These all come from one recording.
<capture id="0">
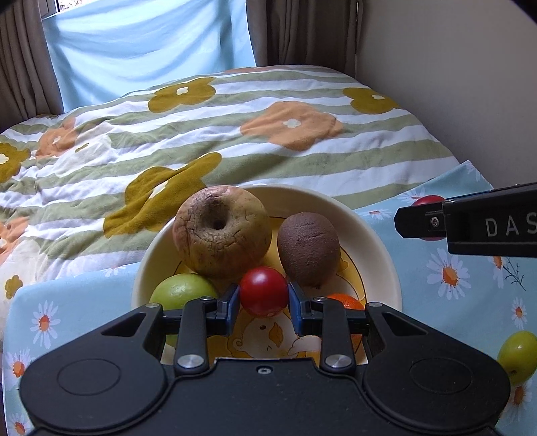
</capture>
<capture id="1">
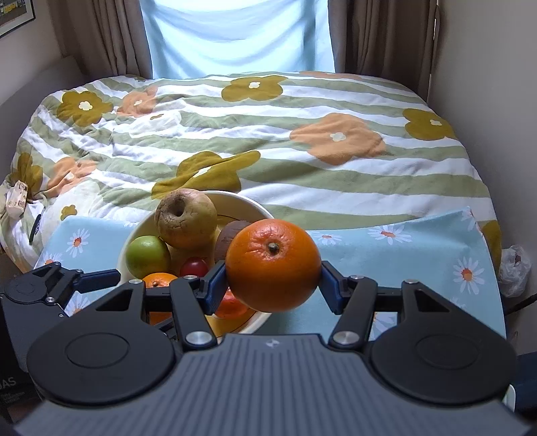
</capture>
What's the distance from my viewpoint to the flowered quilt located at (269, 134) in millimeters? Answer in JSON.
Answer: {"estimate_mm": 756}
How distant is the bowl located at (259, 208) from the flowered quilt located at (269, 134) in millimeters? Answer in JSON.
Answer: {"estimate_mm": 518}
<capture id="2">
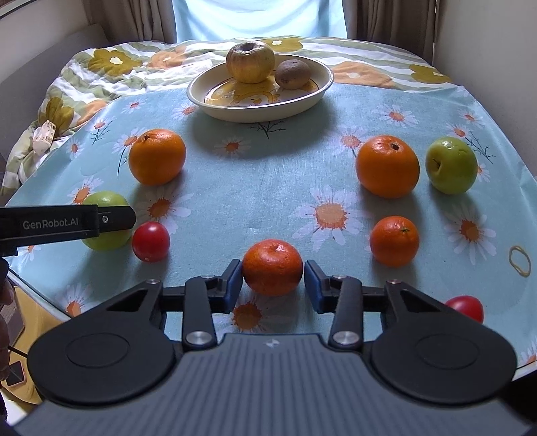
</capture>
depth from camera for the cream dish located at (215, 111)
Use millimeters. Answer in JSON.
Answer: {"estimate_mm": 264}
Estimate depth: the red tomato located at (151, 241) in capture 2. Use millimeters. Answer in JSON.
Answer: {"estimate_mm": 171}
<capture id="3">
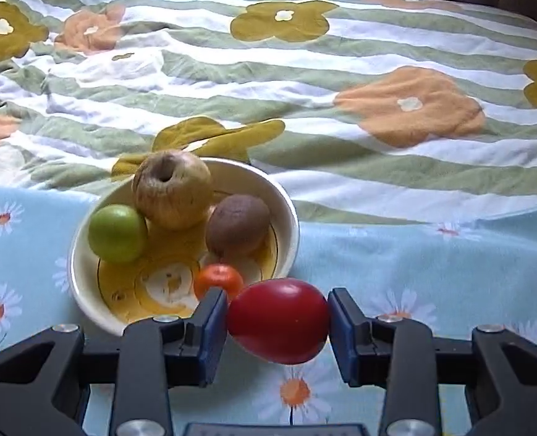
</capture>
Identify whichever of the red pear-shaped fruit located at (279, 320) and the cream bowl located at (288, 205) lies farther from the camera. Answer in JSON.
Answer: {"estimate": "cream bowl"}
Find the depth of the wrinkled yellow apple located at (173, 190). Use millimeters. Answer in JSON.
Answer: {"estimate_mm": 379}
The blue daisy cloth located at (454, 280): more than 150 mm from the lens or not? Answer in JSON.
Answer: {"estimate": true}
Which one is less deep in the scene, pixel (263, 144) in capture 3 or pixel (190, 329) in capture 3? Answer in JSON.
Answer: {"estimate": "pixel (190, 329) in capture 3"}
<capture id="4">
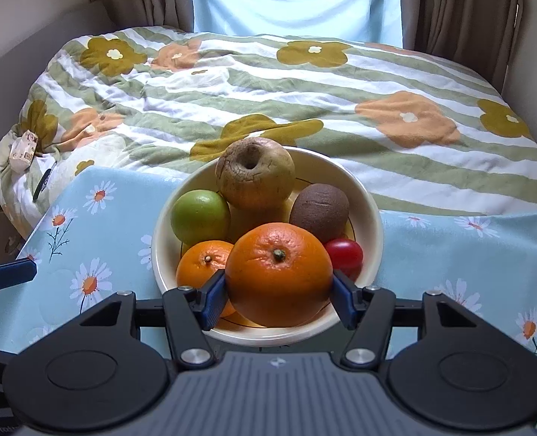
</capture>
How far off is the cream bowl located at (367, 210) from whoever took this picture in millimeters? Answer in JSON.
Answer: {"estimate_mm": 236}
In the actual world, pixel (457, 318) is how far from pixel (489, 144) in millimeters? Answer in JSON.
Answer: {"estimate_mm": 741}
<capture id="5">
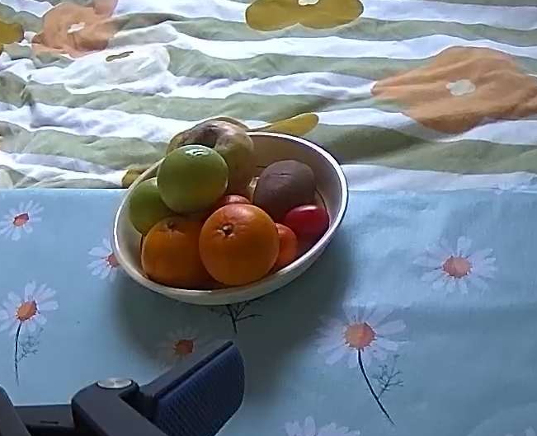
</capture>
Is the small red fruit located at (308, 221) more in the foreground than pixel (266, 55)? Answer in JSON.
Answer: {"estimate": true}
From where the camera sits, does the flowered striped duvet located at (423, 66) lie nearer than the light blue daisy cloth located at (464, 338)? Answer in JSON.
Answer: {"estimate": false}
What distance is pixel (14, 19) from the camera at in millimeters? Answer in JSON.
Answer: {"estimate_mm": 1457}
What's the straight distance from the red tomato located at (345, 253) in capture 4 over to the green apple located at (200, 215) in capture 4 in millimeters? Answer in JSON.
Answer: {"estimate_mm": 121}
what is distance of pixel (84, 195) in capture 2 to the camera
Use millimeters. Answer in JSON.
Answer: {"estimate_mm": 243}
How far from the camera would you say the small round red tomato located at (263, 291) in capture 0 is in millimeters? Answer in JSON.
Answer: {"estimate_mm": 137}
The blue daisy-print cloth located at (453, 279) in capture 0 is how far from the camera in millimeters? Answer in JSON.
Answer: {"estimate_mm": 200}
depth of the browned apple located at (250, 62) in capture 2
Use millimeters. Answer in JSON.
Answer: {"estimate_mm": 307}
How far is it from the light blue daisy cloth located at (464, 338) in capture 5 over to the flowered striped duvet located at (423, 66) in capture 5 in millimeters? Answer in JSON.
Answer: {"estimate_mm": 735}
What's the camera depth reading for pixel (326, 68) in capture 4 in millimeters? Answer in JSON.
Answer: {"estimate_mm": 813}
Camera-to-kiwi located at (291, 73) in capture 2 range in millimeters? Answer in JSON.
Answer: {"estimate_mm": 304}
